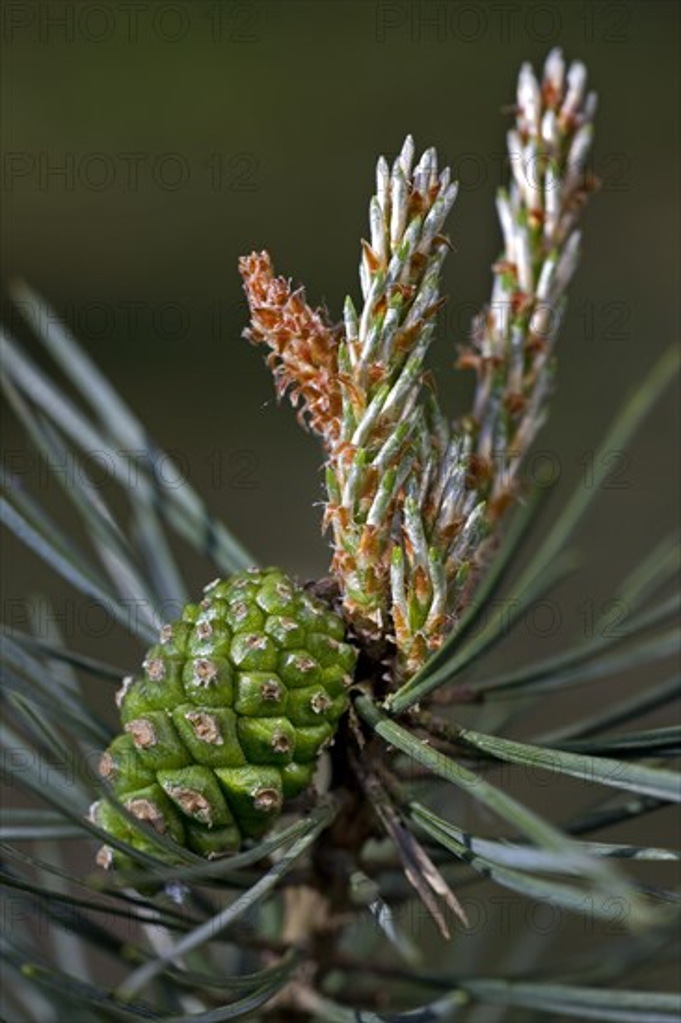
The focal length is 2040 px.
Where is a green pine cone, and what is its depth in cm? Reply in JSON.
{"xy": [227, 715], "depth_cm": 20.3}
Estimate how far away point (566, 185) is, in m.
0.23
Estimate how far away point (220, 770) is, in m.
0.20
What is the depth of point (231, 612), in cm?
20.8
